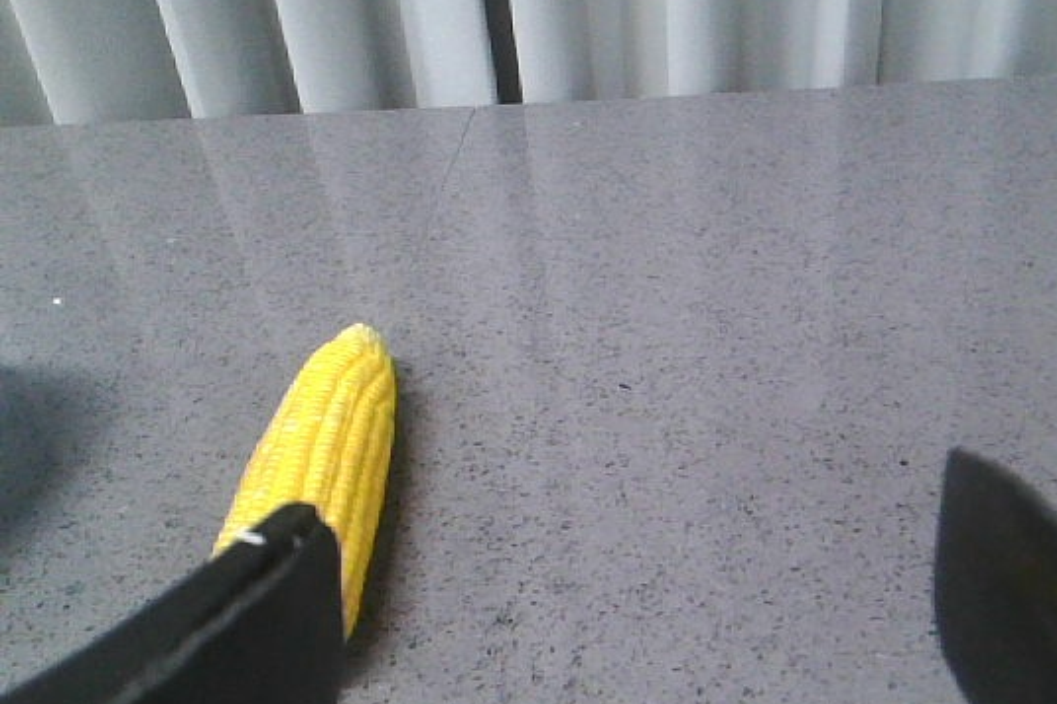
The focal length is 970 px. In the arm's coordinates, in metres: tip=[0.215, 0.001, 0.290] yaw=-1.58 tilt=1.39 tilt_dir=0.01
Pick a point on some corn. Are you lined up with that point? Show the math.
Corn: pixel (322, 454)
Spot straight below the gripper: below the image
Error right in the image ≈ -0.126 m
Error up in the image ≈ 0.185 m
Image right, in the arm's axes = (cos(yaw), sin(yaw)) = (cos(-1.58), sin(-1.58)) = (-0.009, -1.000)
Image up, in the arm's axes = (-sin(yaw), cos(yaw)) = (1.000, -0.009)
Move = error right × image right + error up × image up = -0.126 × (-0.009, -1.000) + 0.185 × (1.000, -0.009) = (0.186, 0.124) m
Target = tip + move = (0.215, 0.001) + (0.186, 0.124) = (0.401, 0.125) m
Length of the move = √(0.186² + 0.124²) = 0.224 m
Lined up (within 0.02 m)? 0.224 ≥ 0.02, so no
